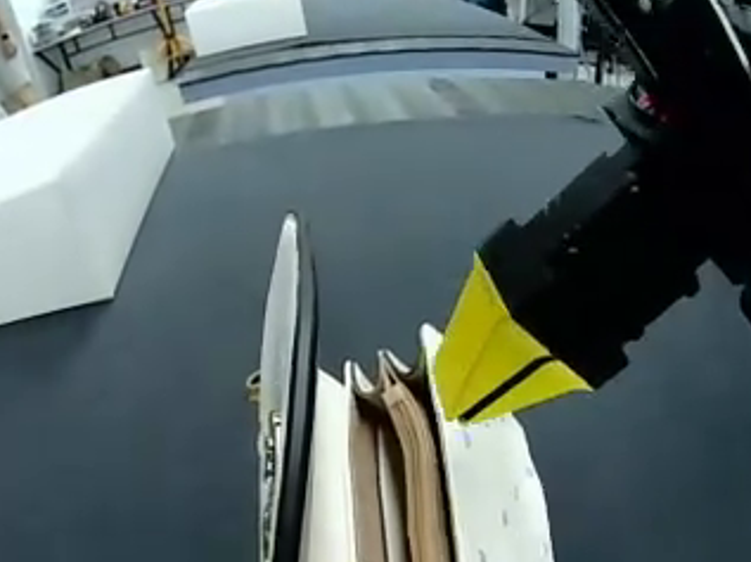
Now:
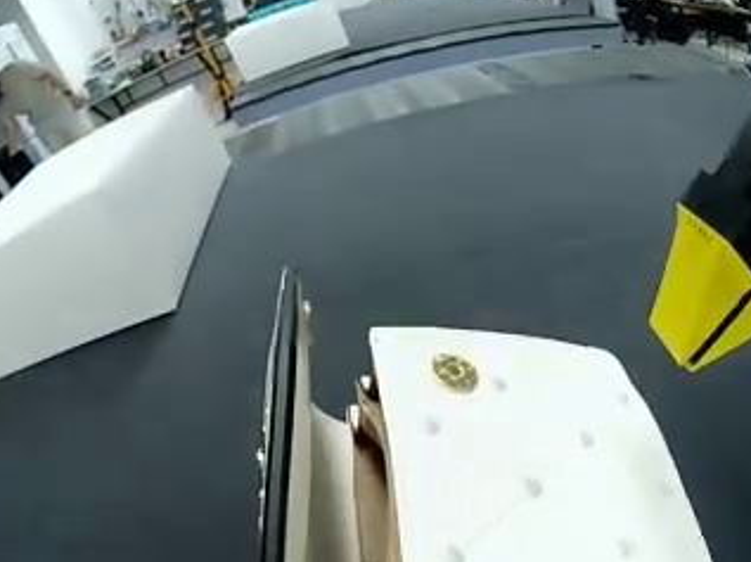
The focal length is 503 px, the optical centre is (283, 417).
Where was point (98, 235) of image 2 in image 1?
[49, 222]
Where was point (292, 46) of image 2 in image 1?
[250, 27]
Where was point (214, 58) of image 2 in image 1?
[167, 17]
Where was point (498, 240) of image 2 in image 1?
[417, 272]
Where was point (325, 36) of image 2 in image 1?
[284, 22]
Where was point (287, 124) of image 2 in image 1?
[233, 113]
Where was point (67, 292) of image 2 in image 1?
[11, 270]
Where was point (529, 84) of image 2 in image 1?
[476, 109]
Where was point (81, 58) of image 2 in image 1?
[36, 1]
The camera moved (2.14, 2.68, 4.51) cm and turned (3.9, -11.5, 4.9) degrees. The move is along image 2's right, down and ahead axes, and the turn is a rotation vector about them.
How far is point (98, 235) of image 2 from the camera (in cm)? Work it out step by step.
Same point in image 1: (49, 222)
Lens distortion: too large to triangulate
Depth ~ 41.4 cm
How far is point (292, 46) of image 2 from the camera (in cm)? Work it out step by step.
Same point in image 1: (250, 27)
Lens distortion: too large to triangulate
Depth ~ 113.4 cm
